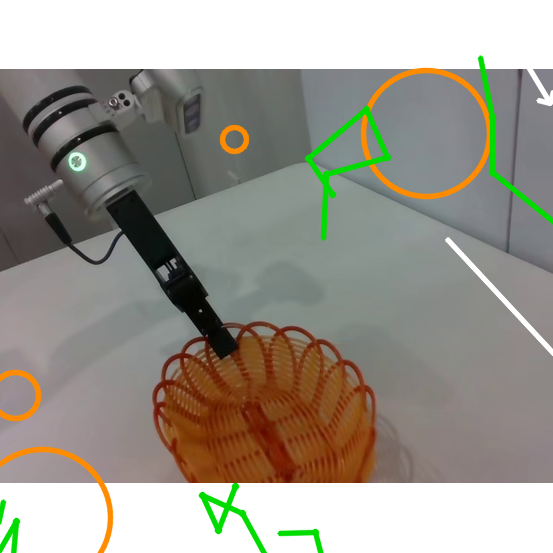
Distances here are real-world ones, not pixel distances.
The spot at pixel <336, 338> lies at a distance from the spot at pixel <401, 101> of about 317 mm.
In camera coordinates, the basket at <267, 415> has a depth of 400 mm.
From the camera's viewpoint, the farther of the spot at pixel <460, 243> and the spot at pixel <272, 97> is the spot at pixel <272, 97>.
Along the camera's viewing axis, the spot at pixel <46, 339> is 555 mm out.
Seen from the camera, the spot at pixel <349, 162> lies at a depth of 796 mm.
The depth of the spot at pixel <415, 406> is 413 mm.
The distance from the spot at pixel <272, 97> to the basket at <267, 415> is 903 mm.
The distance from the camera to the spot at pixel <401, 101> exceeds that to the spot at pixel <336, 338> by 141 mm.
